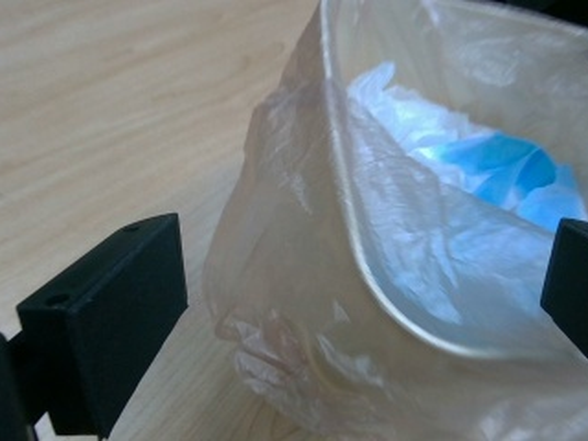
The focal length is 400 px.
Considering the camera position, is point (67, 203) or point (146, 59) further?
point (146, 59)

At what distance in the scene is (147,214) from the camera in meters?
0.254

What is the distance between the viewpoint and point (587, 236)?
7.8 cm

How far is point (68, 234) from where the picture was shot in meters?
0.239

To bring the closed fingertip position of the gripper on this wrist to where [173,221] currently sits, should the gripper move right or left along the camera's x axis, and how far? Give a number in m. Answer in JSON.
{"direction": "left", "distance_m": 0.046}

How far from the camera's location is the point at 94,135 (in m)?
0.283

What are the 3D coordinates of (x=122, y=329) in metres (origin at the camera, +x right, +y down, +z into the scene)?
(-0.030, 0.019, 0.072)

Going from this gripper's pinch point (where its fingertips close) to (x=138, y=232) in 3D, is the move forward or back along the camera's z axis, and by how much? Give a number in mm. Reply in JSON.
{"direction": "back", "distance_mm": 27}

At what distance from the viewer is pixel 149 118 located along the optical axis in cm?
30.0

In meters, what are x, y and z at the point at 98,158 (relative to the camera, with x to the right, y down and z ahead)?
(-0.128, -0.041, 0.273)

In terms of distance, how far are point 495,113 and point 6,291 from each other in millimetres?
271

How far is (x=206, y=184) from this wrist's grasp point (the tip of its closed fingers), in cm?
18.2

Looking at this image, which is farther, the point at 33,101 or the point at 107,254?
the point at 33,101

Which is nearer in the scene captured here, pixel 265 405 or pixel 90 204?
pixel 265 405

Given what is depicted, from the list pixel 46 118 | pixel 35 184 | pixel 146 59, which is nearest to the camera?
pixel 35 184

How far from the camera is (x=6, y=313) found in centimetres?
21.0

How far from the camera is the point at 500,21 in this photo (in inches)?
7.26

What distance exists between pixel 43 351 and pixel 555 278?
101mm

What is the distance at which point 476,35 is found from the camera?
0.622 ft

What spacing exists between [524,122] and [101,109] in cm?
27.8

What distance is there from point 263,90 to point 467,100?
0.604 ft

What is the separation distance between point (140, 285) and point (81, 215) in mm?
195

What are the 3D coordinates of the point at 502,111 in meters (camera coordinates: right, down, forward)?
(0.110, -0.058, 0.202)

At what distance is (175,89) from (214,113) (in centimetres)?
3.8

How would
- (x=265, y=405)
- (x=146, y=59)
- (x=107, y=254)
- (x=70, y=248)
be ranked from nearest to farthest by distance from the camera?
(x=107, y=254) → (x=265, y=405) → (x=70, y=248) → (x=146, y=59)

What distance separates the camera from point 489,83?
19.8 cm

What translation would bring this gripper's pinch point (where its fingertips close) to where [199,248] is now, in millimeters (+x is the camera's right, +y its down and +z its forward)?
(-75, 10, 133)
